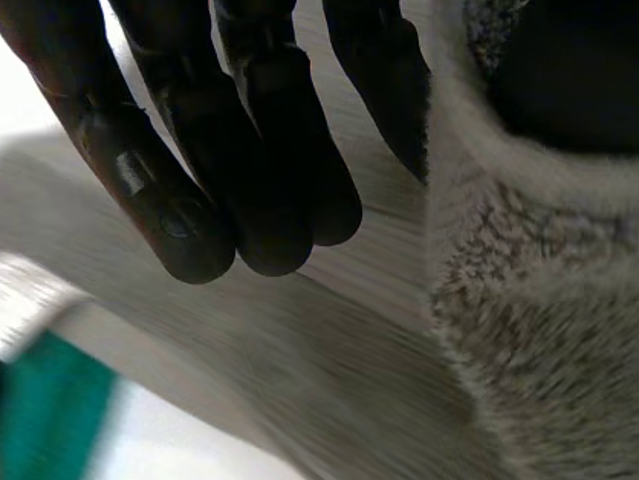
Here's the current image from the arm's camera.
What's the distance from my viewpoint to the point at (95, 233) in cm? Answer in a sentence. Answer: It's 27.0 cm away.
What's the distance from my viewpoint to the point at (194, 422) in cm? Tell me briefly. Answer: Maybe 23.2 cm.
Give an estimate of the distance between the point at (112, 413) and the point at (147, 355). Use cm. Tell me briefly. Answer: About 3.2 cm.
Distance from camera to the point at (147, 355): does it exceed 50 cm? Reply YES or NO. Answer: NO
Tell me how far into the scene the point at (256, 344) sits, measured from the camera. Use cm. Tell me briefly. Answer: Approximately 22.1 cm.
